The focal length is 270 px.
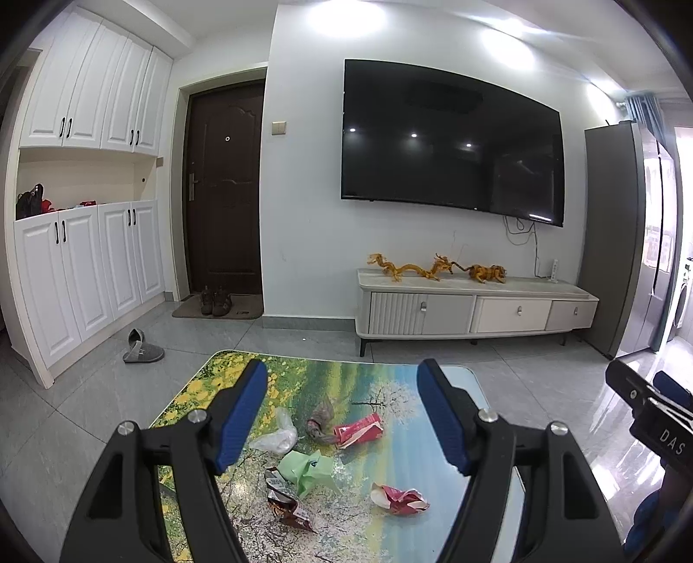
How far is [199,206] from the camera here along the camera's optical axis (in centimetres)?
205.8

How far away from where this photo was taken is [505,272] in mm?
1401

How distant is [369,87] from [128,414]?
203.2 centimetres

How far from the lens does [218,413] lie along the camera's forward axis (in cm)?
7.4

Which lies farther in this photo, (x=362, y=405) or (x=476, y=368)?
(x=476, y=368)

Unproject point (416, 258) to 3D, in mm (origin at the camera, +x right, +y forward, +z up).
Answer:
(433, 1530, 200)

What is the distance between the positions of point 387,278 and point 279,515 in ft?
4.075

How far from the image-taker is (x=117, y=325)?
4.676ft

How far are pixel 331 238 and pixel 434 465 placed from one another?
1349mm

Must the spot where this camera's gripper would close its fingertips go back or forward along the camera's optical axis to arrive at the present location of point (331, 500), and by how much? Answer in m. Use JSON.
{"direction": "forward", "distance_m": 0.121}

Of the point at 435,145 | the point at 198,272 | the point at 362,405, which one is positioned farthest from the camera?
the point at 198,272

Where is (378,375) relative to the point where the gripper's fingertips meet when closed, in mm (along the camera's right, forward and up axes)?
(71, 381, -132)

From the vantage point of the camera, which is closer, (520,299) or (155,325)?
(520,299)

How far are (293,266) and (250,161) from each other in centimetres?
110.4

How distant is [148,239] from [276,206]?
4.177 feet

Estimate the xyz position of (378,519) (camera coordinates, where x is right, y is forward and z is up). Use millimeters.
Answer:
(42, 223, -265)

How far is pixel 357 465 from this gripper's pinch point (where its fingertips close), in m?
0.269

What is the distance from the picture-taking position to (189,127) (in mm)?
1817

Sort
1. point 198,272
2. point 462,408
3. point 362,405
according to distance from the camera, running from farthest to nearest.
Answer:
point 198,272
point 362,405
point 462,408

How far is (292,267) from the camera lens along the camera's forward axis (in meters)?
1.583

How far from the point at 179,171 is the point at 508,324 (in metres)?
2.795

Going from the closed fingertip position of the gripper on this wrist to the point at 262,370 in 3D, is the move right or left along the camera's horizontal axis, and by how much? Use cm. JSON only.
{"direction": "left", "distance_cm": 3.4}

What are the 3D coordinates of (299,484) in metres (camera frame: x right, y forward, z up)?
(-0.052, 0.253, -0.229)

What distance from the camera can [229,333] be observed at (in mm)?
1601

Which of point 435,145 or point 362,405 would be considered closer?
point 362,405

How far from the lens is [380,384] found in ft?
1.589

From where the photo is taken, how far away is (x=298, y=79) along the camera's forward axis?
1210 millimetres
